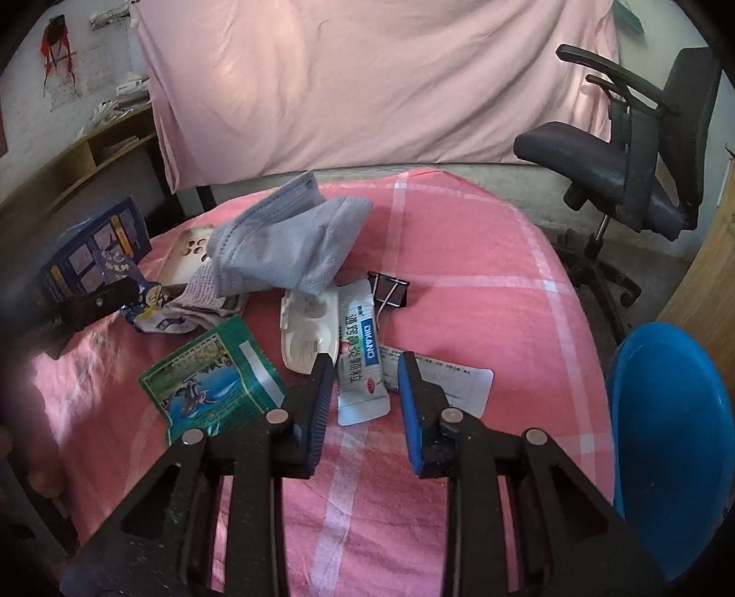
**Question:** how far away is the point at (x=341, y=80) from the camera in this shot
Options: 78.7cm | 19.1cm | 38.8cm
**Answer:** 78.7cm

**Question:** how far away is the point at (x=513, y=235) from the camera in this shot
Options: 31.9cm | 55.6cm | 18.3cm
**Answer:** 18.3cm

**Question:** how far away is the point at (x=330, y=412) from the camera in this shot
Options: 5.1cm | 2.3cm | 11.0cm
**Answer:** 11.0cm

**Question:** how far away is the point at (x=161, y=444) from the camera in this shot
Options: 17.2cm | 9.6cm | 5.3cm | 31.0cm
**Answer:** 9.6cm

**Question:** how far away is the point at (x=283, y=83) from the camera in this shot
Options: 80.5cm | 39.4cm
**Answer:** 80.5cm

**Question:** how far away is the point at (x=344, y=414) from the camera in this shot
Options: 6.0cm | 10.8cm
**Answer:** 10.8cm

